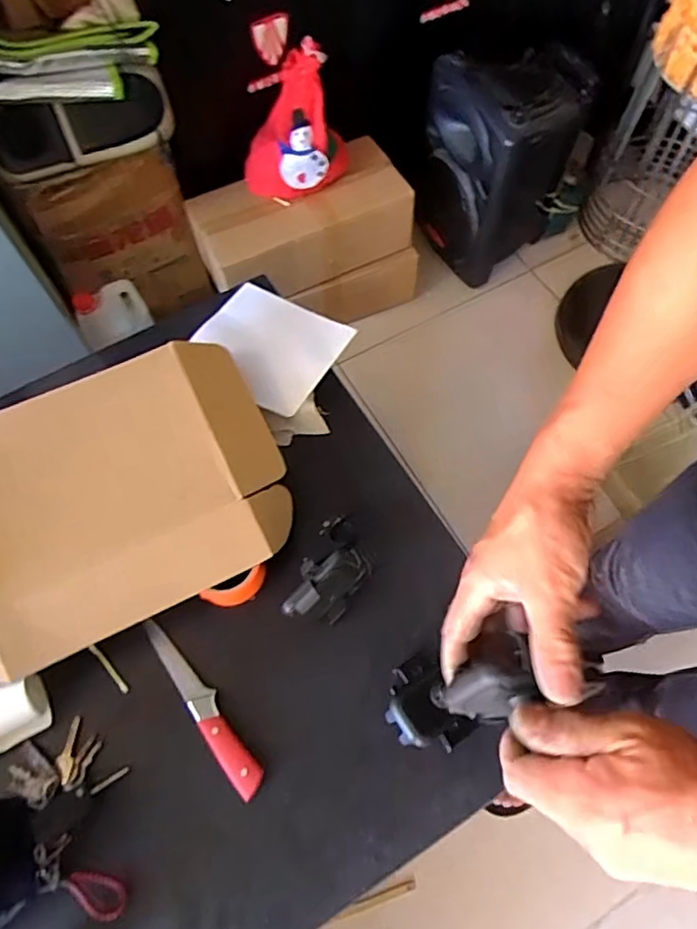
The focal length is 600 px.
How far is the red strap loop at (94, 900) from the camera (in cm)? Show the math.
Edges: (62, 887), (126, 887)
Physical size ≈ 6.6 cm
Size in the image = 126 − 62 = 64 px
Depth = focal length × physical size / size in the image = 600 × 6.6 / 64 = 61.9 cm
